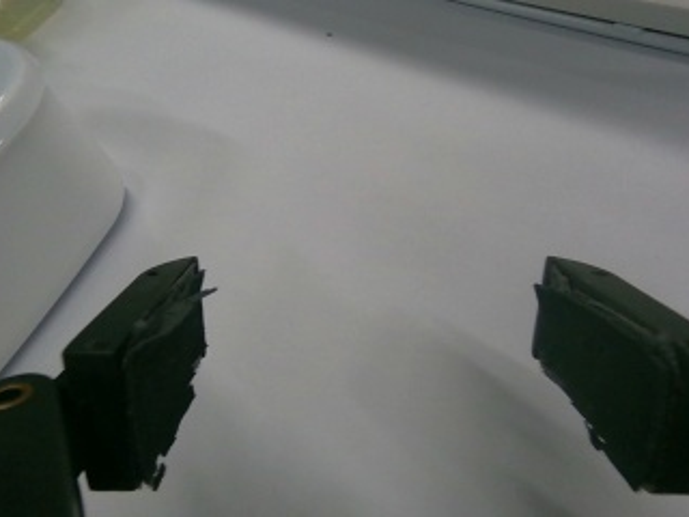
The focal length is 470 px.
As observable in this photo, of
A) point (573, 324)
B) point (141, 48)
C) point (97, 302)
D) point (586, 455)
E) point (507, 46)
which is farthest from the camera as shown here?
point (141, 48)

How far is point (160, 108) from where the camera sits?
22.2 centimetres

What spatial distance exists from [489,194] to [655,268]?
0.052 metres

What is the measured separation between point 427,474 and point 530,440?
0.089 feet

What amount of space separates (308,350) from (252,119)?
111mm

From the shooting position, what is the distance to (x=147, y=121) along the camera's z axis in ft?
0.718

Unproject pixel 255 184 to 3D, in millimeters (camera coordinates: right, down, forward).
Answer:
(-35, -29, 183)

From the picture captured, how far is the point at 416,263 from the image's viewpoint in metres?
0.150

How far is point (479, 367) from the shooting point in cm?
13.0

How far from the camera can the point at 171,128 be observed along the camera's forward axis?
0.213 meters

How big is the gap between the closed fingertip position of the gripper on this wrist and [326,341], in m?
0.037

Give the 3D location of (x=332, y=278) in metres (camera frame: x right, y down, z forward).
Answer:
(-0.004, 0.007, 0.154)

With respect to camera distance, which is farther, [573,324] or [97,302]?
[97,302]

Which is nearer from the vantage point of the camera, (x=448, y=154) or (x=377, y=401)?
(x=377, y=401)

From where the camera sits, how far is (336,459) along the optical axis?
0.125 m

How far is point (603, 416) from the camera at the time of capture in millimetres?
78

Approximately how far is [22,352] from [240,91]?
5.52 inches

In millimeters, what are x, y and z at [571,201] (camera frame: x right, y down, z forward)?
(72, -18, 150)

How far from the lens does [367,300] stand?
0.147m

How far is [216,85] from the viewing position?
22.2cm

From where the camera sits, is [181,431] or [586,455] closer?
[586,455]

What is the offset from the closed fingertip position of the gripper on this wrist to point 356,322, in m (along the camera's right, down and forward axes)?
(-0.001, 0.013, 0.031)

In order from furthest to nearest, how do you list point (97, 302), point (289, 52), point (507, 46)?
point (289, 52), point (507, 46), point (97, 302)

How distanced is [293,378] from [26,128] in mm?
109

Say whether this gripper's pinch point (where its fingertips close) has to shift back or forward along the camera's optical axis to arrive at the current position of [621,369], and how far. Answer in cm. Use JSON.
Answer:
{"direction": "back", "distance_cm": 4.0}

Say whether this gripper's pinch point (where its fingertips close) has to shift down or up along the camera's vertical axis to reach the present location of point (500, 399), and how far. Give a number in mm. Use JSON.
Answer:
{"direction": "down", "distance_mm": 31}
